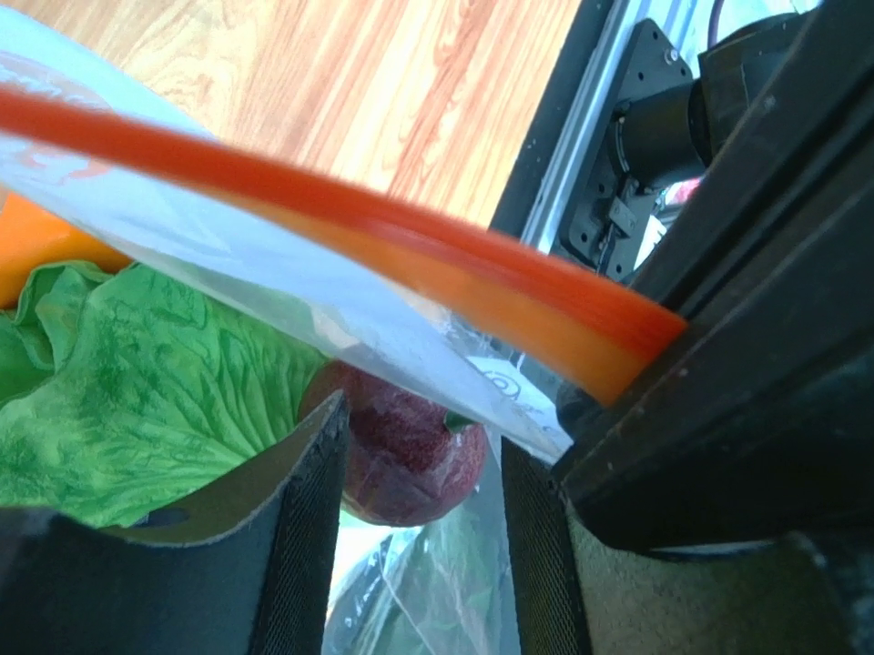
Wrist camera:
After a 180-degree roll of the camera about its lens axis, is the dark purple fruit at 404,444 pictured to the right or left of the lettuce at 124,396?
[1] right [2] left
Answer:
2
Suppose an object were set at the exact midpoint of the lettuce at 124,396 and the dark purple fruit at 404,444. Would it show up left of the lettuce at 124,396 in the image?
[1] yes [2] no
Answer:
2
